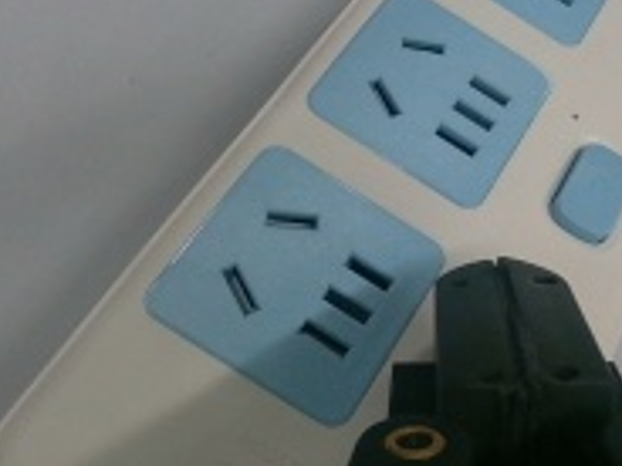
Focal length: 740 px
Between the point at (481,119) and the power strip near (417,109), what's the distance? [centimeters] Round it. 1 cm or so.
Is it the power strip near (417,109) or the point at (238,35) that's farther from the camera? the point at (238,35)
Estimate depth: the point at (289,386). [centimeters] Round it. Its depth is about 11 cm.
